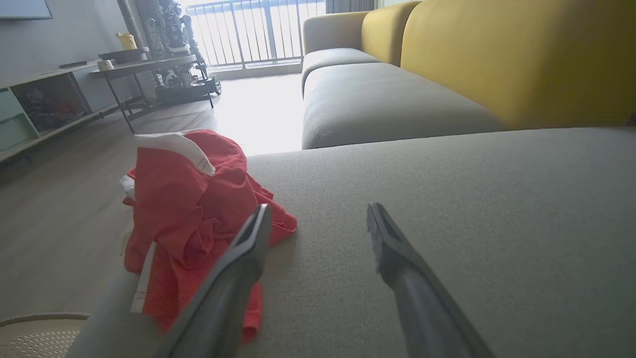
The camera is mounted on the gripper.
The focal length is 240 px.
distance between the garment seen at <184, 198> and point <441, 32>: 124 cm
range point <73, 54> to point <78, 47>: 10 cm
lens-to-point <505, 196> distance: 30 cm
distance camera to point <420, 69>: 124 cm
